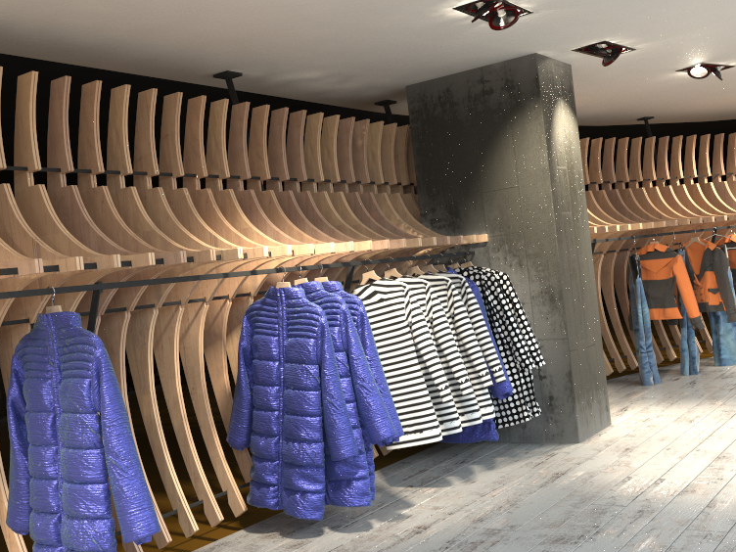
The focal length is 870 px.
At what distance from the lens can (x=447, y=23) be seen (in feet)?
16.8

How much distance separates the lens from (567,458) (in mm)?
5668

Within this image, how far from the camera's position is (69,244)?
4180mm

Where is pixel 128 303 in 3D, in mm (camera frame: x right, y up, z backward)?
(-1229, -143, -4529)

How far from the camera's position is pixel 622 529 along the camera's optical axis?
411 cm

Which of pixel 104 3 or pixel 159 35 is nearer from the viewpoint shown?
pixel 104 3

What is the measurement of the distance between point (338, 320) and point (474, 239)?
1895 millimetres

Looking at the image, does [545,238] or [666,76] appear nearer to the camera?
[545,238]

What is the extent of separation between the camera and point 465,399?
18.2 feet

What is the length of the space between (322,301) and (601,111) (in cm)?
533

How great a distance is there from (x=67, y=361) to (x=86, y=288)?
36cm

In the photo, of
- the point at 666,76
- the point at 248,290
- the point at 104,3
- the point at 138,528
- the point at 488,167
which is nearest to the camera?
the point at 138,528

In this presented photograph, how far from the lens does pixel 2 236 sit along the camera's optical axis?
4179 millimetres

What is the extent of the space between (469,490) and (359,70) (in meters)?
2.95

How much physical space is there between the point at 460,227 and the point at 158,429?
2.82 meters

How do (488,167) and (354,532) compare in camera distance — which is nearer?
(354,532)

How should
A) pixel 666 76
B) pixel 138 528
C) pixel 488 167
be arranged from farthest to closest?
pixel 666 76
pixel 488 167
pixel 138 528

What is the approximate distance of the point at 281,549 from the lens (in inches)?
176

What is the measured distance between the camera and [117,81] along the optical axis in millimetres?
6213

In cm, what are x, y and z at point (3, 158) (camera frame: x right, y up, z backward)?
(-172, 56, -417)

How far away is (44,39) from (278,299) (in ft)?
6.06

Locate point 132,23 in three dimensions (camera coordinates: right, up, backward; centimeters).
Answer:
(-121, 131, -454)

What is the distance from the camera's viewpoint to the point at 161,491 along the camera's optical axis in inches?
245
